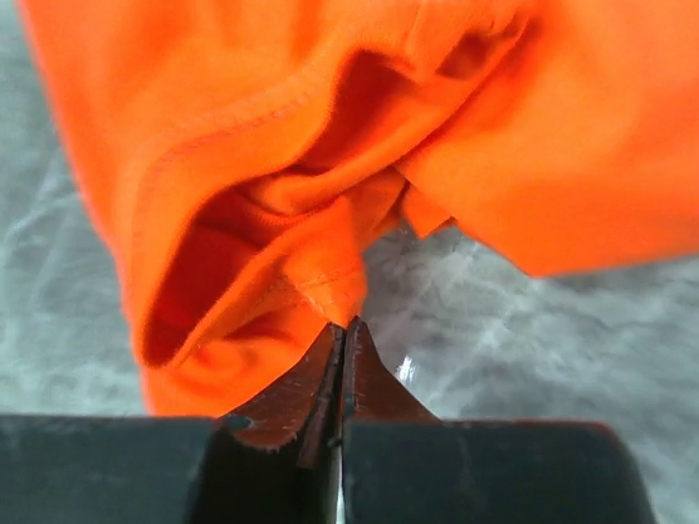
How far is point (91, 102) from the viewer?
0.158 meters

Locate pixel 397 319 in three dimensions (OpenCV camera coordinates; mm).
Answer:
(18, 22, 186)

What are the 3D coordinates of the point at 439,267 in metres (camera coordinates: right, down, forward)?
(0.033, 0.002, 0.180)

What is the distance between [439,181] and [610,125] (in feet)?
0.148

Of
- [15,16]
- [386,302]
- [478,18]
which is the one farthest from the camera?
[15,16]

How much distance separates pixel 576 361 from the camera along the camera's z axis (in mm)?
165

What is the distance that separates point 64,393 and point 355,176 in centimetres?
20.0

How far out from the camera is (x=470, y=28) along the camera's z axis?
0.116 metres

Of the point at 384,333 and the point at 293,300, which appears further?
the point at 384,333

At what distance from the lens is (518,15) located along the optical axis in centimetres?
12.3

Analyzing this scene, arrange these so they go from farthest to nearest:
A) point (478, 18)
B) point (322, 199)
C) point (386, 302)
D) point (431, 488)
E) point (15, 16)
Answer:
1. point (15, 16)
2. point (386, 302)
3. point (322, 199)
4. point (478, 18)
5. point (431, 488)

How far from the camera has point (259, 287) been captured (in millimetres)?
138

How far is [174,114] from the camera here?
0.139m

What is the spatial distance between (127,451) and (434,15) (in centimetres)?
11.0

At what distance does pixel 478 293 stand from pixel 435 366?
3.1cm

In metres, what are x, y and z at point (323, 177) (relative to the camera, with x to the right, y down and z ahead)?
(-0.007, -0.022, 0.132)

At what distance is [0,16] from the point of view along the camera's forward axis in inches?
9.84

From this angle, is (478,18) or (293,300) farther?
(293,300)

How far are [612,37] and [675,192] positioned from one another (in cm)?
4.1

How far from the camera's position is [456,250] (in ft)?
0.584

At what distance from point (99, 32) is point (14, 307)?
6.57 inches

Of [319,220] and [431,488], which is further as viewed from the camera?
[319,220]

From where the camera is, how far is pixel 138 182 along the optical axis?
0.427 ft
